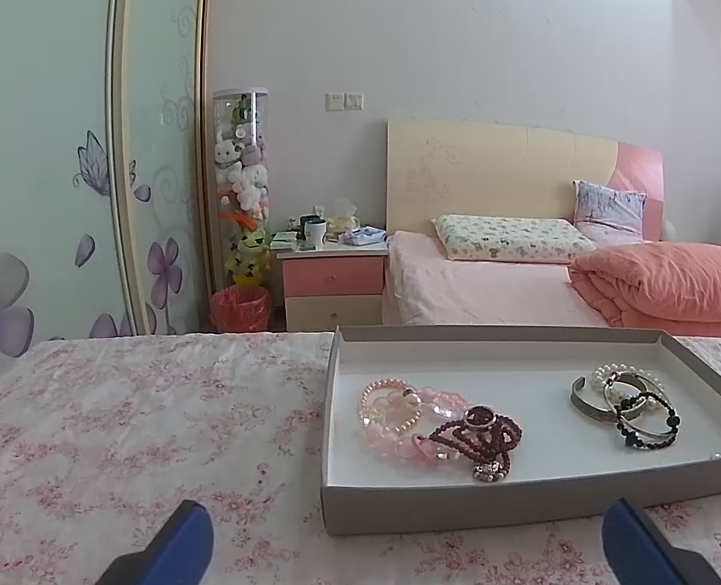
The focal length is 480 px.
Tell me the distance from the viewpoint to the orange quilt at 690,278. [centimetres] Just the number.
110.7
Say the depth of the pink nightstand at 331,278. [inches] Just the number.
79.7
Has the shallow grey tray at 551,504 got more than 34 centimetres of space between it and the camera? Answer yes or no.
no
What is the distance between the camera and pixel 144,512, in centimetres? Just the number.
24.0
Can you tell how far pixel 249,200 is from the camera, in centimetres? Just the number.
206.1
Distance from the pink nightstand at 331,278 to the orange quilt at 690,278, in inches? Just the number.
54.7
